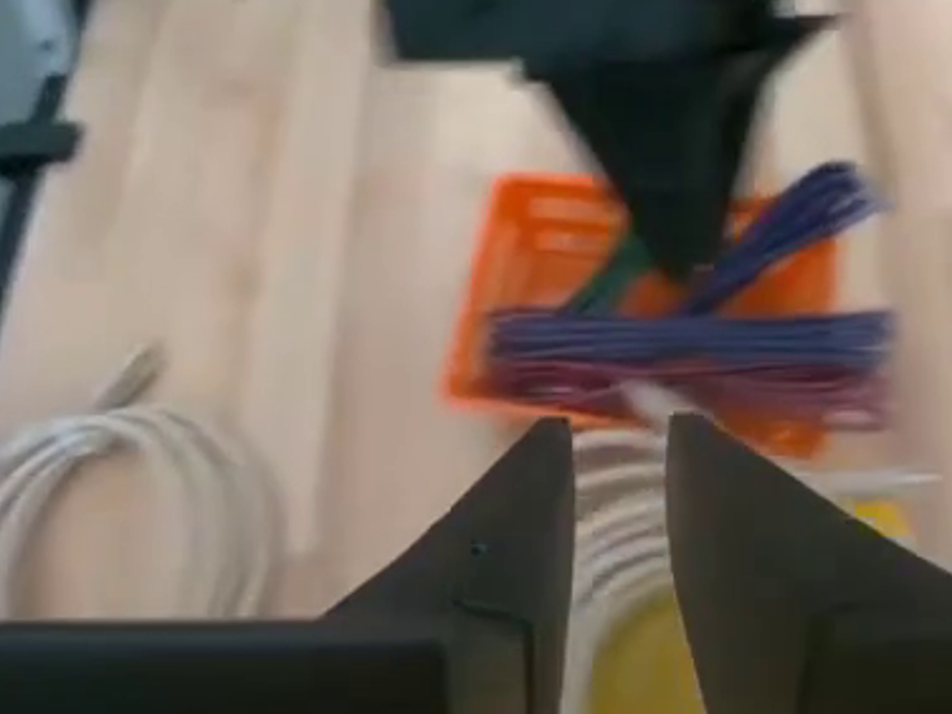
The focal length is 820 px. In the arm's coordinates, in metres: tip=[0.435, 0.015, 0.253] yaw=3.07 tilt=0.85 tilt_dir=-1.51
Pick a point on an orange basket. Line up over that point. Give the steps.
Orange basket: at (555, 219)
Spot straight below the gripper: (659, 633)
Error right in the image ~ -0.038 m
Error up in the image ~ 0.183 m
Image right, in the arm's axes = (cos(yaw), sin(yaw)) = (cos(3.07), sin(3.07)) = (-0.997, 0.072)
Image up, in the arm's axes = (-sin(yaw), cos(yaw)) = (-0.072, -0.997)
Move = error right * image right + error up * image up = -0.038 * (-0.997, 0.072) + 0.183 * (-0.072, -0.997) = (0.025, -0.185) m
Goal = tip + move = (0.435, 0.015) + (0.025, -0.185) = (0.460, -0.170) m
Distance to move = sqrt(0.025**2 + (-0.185)**2) = 0.187 m
Lined up before the move (within 0.02 m)? 0.187 >= 0.02, so no
